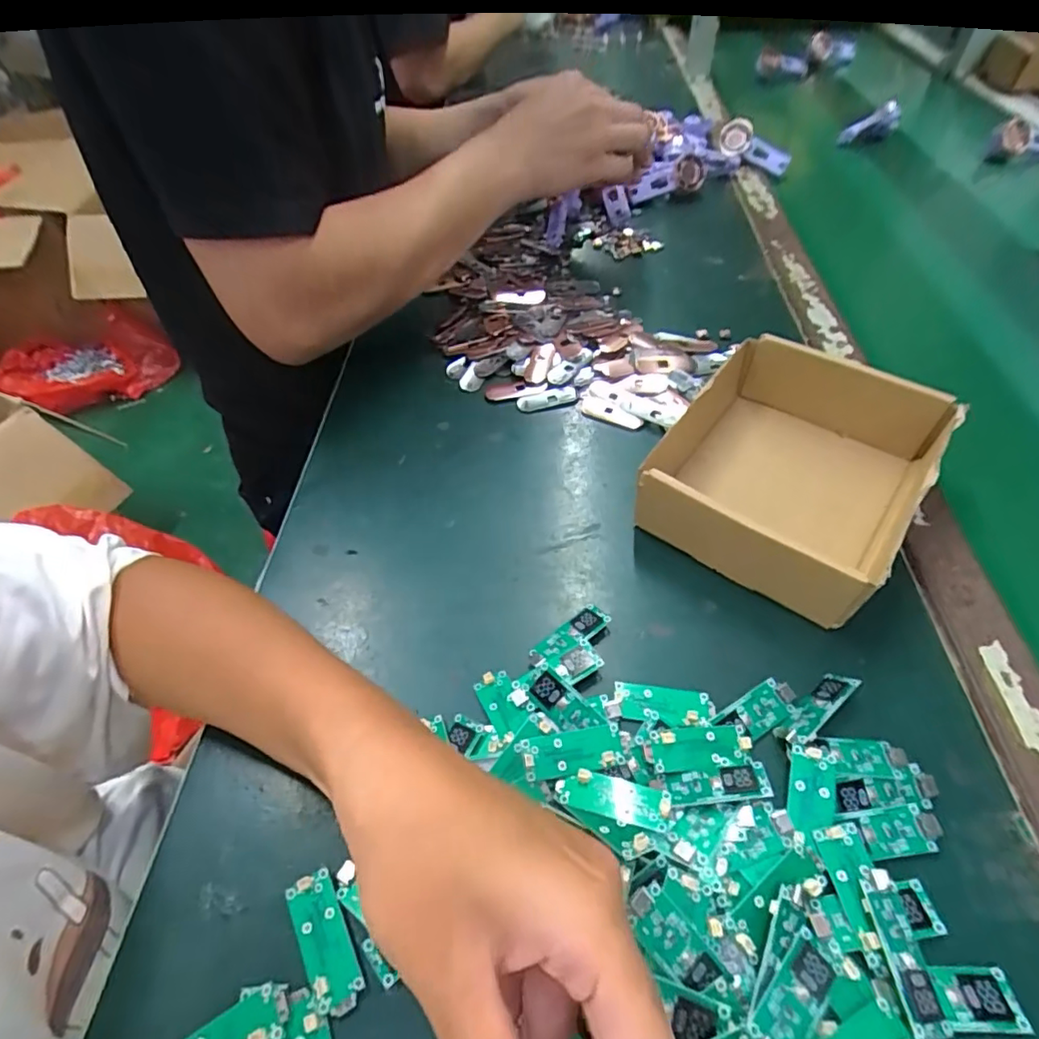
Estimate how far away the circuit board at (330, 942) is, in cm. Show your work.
Edge pixels: (303, 876), (346, 1013)
Actual size ≈ 6.0 cm
Size in the image = √((346 − 303)² + (1013 − 876)²) = 144 px
Focal length ≈ 560 px
Distance = focal length × actual size / size in the image = 560 × 6.0 / 144 = 23.3 cm
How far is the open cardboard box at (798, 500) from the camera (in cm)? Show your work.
Edge pixels: (648, 454), (891, 575)
Actual size ≈ 17.2 cm
Size in the image = √((891 − 648)² + (575 − 454)²) = 271 px
Distance = focal length × actual size / size in the image = 560 × 17.2 / 271 = 35.5 cm
